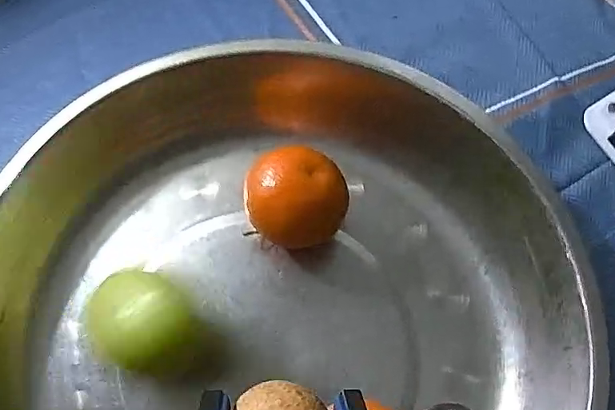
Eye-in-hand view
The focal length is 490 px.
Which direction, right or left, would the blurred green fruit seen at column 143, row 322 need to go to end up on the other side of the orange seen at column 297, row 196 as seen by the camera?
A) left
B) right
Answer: B)
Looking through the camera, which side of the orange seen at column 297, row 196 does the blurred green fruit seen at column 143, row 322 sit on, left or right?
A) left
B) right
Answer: A)
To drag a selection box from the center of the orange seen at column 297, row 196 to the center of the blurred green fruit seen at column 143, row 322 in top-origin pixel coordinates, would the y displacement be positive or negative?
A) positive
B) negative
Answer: A)
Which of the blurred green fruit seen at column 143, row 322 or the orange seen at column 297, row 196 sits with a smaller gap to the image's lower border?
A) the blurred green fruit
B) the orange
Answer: A)
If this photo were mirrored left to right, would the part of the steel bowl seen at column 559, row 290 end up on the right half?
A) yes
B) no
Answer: B)
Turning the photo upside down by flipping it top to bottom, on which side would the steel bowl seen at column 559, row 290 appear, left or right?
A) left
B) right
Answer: B)
